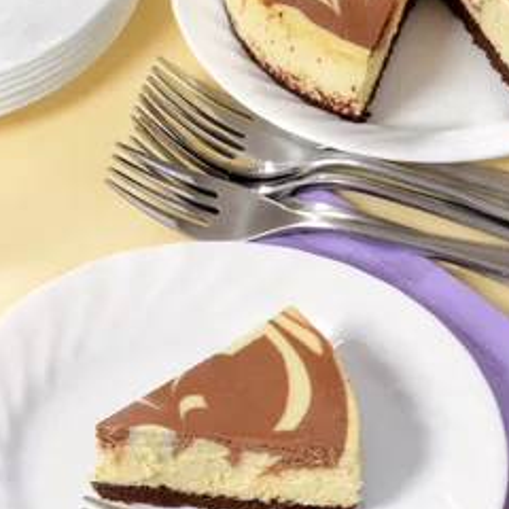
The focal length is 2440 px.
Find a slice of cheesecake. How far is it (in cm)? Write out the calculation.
Position in the image: (242, 431)
Opposite edges: (94, 469), (355, 404)
Apparent size = sqrt((355 - 94)^2 + (469 - 404)^2) = 269 px
Actual size: about 8.8 cm
Depth = focal length * actual size / apparent size = 2440 * 8.8 / 269 = 79.8 cm
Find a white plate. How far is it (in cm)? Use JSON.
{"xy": [147, 346], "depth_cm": 83.6}
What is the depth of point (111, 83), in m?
0.944
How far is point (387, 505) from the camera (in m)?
0.787
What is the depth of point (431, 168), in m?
0.891
